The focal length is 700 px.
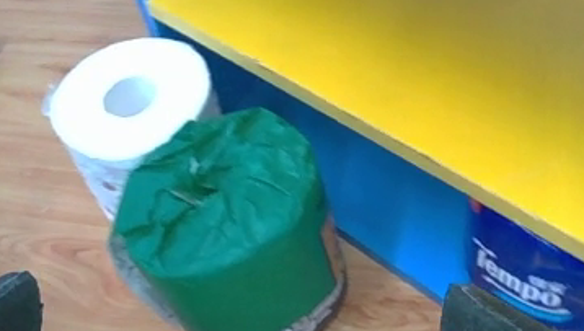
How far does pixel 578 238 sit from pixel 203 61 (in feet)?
0.868

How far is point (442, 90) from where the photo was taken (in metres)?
0.376

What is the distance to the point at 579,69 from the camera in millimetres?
370

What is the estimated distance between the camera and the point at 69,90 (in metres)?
0.467

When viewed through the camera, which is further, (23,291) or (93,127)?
(93,127)

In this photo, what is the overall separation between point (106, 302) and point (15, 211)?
132 millimetres

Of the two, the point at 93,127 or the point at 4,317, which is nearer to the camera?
the point at 4,317

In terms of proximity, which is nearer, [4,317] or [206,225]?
[4,317]

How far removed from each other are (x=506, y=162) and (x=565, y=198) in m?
0.033

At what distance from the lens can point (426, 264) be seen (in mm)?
462

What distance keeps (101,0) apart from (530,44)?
49.0cm

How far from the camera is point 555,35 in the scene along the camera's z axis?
388mm

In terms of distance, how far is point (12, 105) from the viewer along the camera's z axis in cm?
64.9

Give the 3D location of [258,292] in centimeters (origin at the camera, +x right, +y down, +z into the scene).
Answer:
(-1.9, 7.0, 38.2)

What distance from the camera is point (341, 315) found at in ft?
1.503

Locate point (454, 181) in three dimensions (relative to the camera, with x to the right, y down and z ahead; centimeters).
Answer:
(7.9, 0.8, 34.5)

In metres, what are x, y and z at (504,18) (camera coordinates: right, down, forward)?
(0.119, -0.082, 0.404)

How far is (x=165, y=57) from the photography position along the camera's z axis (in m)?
0.473

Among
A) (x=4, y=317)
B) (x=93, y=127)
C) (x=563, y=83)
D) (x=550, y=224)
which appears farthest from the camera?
(x=93, y=127)

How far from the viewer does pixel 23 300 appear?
5.37 inches

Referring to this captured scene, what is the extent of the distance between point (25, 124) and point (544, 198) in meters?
0.475

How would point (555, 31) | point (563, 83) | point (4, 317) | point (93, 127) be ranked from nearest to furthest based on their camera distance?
point (4, 317) → point (563, 83) → point (555, 31) → point (93, 127)

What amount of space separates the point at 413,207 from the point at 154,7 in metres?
0.224
